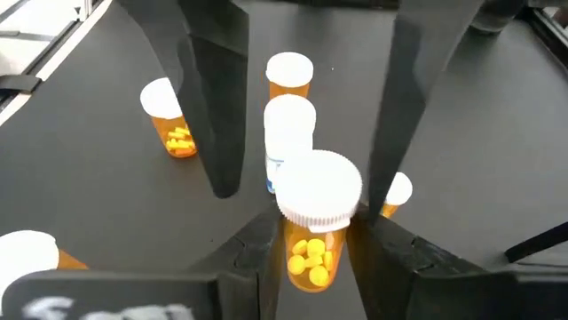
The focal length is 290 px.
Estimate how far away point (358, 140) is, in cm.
31.3
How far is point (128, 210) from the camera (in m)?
0.253
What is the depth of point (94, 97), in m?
0.334
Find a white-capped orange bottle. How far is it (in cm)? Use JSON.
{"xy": [318, 177], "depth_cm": 8.5}
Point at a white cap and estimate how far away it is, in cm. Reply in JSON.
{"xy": [288, 66], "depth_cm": 28.1}
